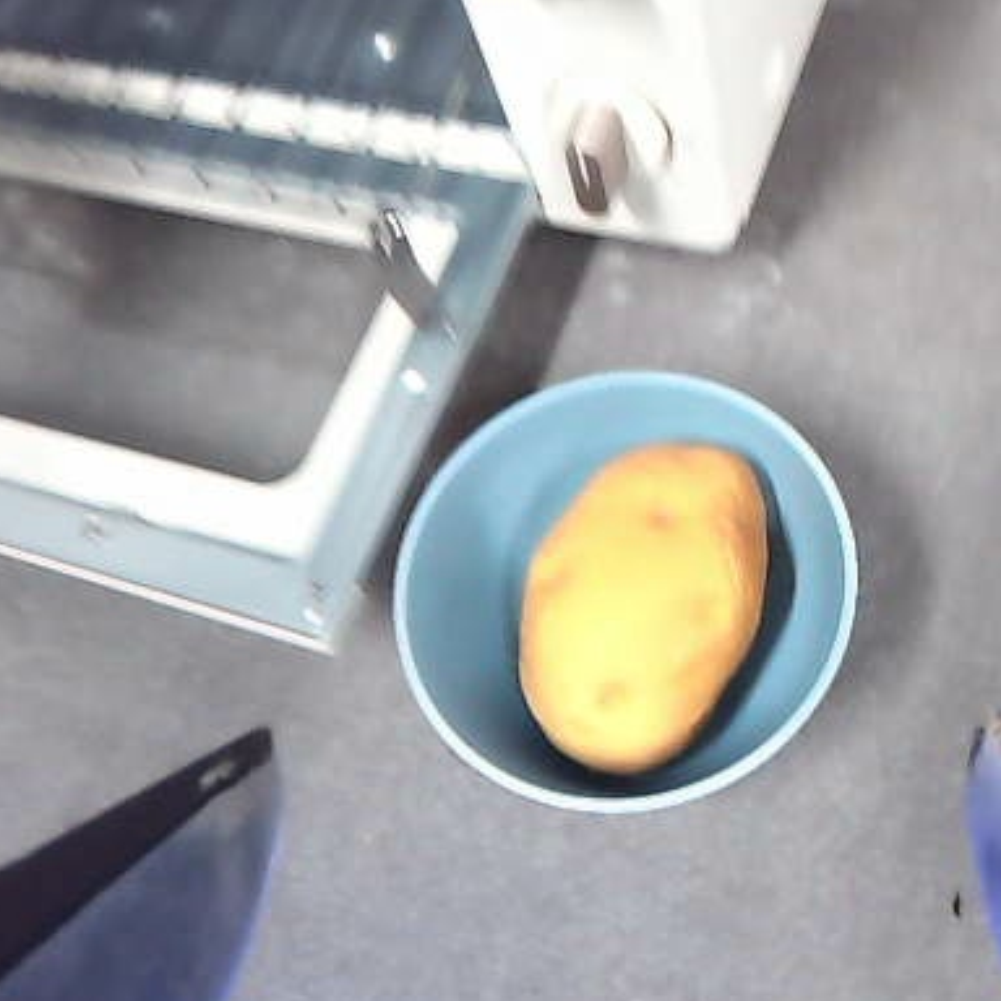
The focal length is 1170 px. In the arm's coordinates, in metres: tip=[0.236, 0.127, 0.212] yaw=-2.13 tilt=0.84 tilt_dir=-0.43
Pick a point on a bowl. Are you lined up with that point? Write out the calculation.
Bowl: pixel (452, 540)
Spot straight below the gripper: (725, 963)
Gap right in the picture ≈ -0.072 m
Gap up in the picture ≈ 0.109 m
Picture right, in the arm's axes = (cos(yaw), sin(yaw)) = (cos(-2.13), sin(-2.13)) = (-0.531, -0.848)
Picture up, in the arm's axes = (-sin(yaw), cos(yaw)) = (0.848, -0.531)
Move = gap right × picture right + gap up × picture up = -0.072 × (-0.531, -0.848) + 0.109 × (0.848, -0.531) = (0.131, 0.003) m
New position = tip + move = (0.236, 0.127) + (0.131, 0.003) = (0.367, 0.130) m
Distance to move = √(0.131² + 0.003²) = 0.131 m
Lined up (within 0.02 m)? 0.131 ≥ 0.02, so no
